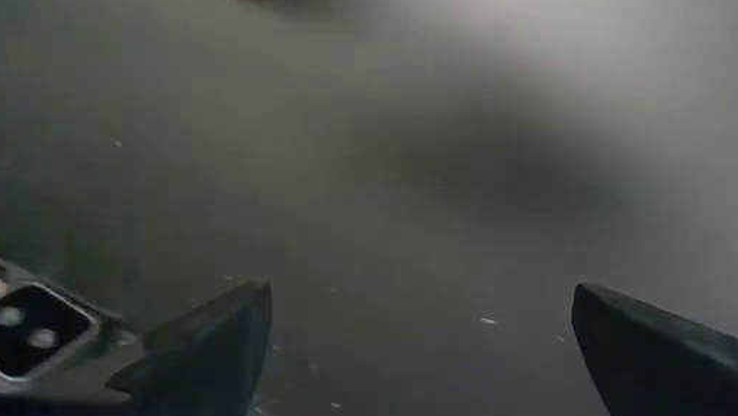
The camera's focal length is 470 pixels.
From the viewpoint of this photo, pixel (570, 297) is 18 cm away.
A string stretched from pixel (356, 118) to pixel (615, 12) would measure 9 cm.
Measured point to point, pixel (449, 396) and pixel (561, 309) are 6 cm apart.
